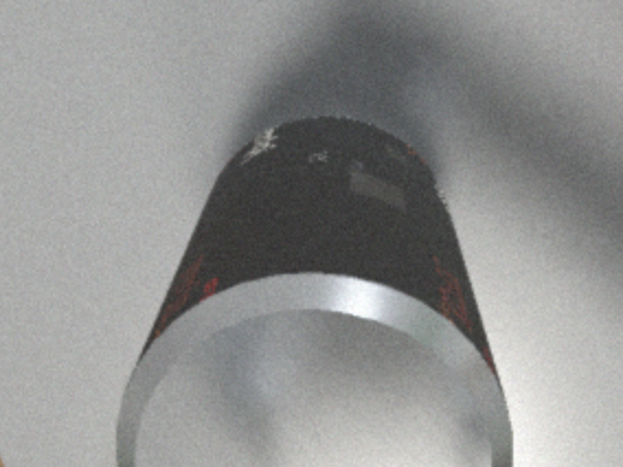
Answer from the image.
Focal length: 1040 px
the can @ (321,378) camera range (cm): 16.1
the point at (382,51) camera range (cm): 26.7
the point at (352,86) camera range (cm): 27.0
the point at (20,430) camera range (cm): 30.5
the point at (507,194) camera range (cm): 27.8
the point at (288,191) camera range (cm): 20.5
